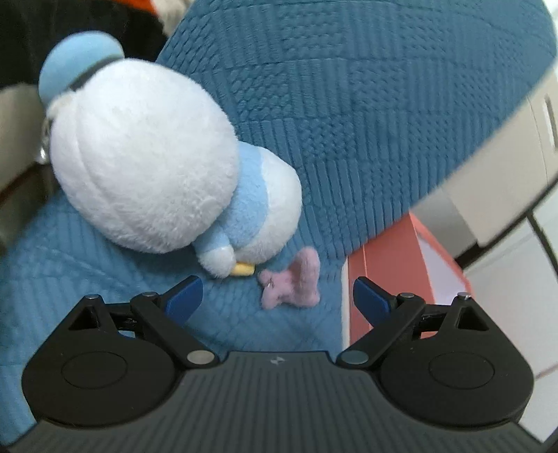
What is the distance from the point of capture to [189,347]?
6.6 cm

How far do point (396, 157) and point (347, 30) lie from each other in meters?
0.16

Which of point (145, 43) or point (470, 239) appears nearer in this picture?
point (145, 43)

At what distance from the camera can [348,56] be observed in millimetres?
214

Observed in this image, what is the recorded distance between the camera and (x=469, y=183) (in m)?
0.32

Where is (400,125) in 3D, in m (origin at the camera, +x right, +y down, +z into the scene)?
(0.133, -0.113, 0.253)

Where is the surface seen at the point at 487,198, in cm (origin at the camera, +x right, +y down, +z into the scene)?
(34.3, -4.7, 33.1)

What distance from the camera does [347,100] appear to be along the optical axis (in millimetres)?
245

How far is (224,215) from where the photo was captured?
197 mm

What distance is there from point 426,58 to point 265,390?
0.30 meters

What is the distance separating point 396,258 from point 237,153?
270 millimetres

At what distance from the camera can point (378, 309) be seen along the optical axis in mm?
106

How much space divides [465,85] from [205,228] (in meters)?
0.31

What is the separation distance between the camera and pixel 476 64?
184 millimetres

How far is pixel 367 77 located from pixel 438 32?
0.10 m

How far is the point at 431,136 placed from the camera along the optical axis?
0.26 m

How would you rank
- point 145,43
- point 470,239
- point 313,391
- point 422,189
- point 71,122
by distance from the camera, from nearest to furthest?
1. point 313,391
2. point 71,122
3. point 145,43
4. point 422,189
5. point 470,239

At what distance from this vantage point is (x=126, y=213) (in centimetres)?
12.6

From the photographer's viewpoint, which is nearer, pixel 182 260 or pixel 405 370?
pixel 405 370

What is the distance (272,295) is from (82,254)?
0.19m

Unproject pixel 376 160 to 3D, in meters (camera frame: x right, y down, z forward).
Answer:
(0.114, -0.078, 0.287)

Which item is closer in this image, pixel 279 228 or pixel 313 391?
pixel 313 391

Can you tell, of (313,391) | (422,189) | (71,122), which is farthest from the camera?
(422,189)
